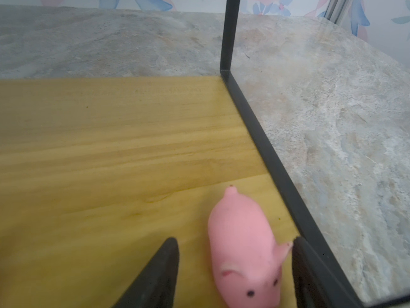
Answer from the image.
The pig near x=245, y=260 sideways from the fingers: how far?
right 0.005m
